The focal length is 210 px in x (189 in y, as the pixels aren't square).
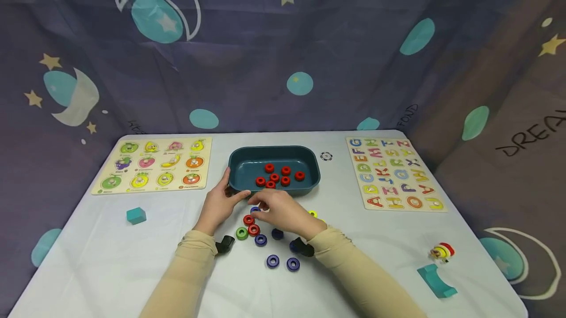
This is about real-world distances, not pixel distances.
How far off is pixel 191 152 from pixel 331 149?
0.46 m

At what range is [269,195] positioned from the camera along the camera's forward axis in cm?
41.2

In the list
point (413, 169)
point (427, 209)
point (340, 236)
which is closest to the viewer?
point (340, 236)

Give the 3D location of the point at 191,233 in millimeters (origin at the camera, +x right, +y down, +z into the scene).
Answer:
(-171, 167, 417)

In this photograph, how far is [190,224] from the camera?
52.1 cm

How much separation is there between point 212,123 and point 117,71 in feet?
0.90

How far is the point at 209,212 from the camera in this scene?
440 millimetres

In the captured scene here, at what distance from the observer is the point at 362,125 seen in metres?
0.75

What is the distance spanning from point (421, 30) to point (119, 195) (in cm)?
89.3

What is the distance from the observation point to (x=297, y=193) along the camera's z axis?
22.34 inches

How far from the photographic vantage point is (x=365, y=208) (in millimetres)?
549

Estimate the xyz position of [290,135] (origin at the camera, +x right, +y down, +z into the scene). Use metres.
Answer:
(0.055, -0.101, 0.804)

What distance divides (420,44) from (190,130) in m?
0.71

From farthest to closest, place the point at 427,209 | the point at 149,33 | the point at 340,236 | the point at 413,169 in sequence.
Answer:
the point at 413,169 > the point at 427,209 > the point at 149,33 > the point at 340,236

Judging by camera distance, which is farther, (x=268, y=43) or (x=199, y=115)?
(x=199, y=115)

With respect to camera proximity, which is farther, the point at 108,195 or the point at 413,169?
the point at 413,169

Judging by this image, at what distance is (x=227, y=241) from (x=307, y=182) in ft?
0.92

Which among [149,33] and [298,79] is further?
[298,79]

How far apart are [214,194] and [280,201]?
6.56 inches

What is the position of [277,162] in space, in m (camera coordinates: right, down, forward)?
(0.004, 0.013, 0.631)

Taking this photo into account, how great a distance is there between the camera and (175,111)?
0.65m

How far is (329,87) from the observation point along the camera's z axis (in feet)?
1.98

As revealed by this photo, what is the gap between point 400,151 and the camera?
0.69 m
